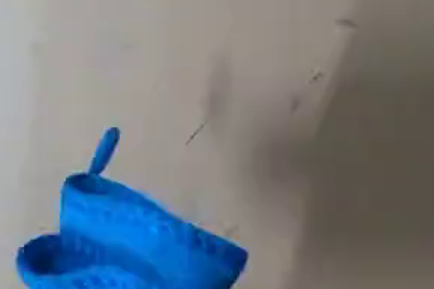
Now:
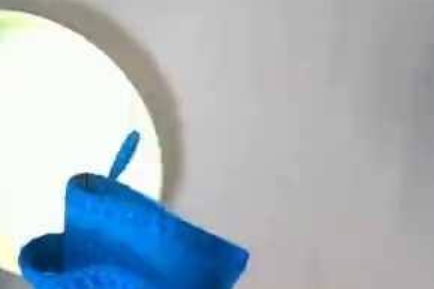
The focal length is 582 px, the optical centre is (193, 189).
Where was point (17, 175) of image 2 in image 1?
out of view
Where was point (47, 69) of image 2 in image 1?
out of view
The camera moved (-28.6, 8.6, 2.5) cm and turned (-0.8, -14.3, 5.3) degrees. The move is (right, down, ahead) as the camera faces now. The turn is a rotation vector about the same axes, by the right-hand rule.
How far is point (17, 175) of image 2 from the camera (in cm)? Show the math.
In image 1: out of view, so can't triangulate
Depth by eye ~ 40.0 cm
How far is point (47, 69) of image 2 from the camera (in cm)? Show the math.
In image 1: out of view, so can't triangulate
Depth by eye ~ 36.4 cm
